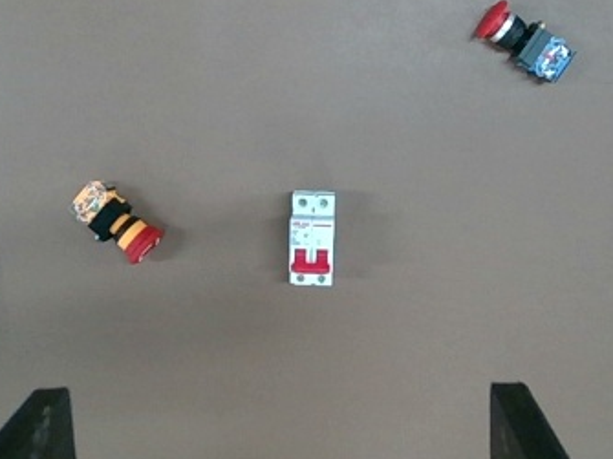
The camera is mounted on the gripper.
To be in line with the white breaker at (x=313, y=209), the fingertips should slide 0.3 cm to the right.
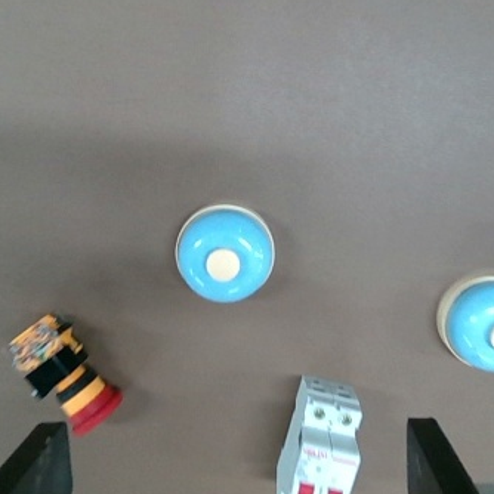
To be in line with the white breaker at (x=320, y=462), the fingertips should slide 3.9 cm to the right.
